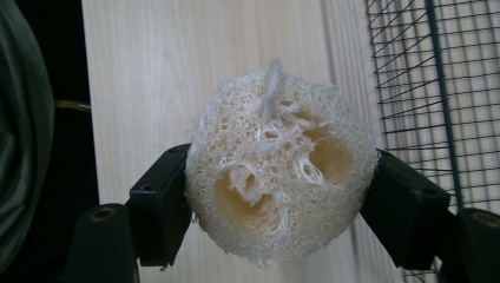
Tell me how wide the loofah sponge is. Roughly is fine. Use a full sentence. The estimated width of the loofah sponge is 5 centimetres.
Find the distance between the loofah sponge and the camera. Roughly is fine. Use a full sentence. The estimated depth of the loofah sponge from the camera is 7 centimetres.
